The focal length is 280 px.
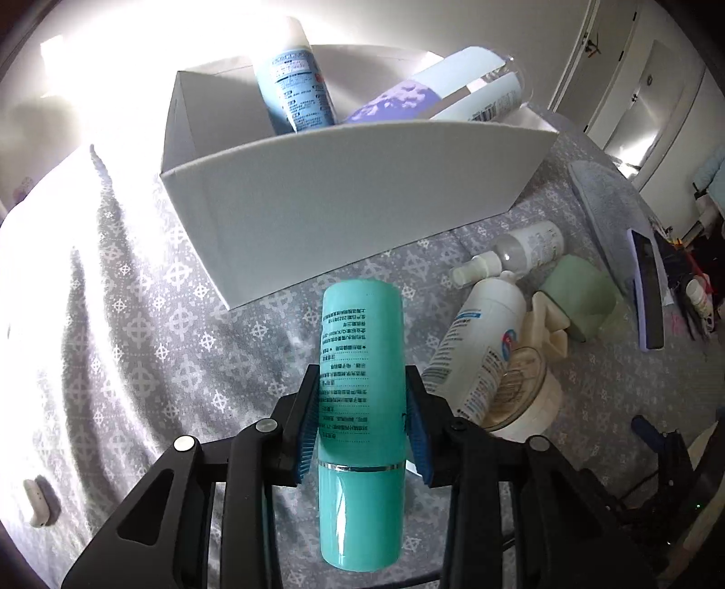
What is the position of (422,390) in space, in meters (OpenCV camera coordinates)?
(0.023, 0.034, 0.097)

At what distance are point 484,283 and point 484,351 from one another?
0.051 metres

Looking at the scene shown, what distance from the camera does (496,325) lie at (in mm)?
148

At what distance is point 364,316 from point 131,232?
250 mm

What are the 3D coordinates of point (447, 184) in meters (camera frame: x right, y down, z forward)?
(0.058, -0.076, 0.168)

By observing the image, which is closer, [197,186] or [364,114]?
[197,186]

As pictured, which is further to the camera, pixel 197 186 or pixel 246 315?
pixel 246 315

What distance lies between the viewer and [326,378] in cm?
10.3

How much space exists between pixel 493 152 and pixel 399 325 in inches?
5.50

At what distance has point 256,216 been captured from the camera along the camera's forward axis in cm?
11.8

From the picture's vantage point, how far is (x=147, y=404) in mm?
139

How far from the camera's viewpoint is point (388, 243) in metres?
0.204

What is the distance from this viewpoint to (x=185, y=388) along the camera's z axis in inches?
6.01

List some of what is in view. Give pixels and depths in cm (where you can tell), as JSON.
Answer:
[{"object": "white open box", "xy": [345, 200]}, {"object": "light blue bottle", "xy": [295, 86], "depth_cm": 15.9}, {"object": "white spray bottle", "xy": [480, 349], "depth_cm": 14.1}, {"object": "purple-and-white bottle", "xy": [408, 98], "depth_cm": 12.6}, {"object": "teal cylindrical bottle", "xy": [361, 354], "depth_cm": 10.2}, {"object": "small clear-capped bottle", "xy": [530, 247]}]

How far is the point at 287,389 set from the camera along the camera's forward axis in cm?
16.0

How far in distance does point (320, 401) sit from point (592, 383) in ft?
0.801

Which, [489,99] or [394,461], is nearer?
[394,461]

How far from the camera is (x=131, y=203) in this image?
21.1 cm
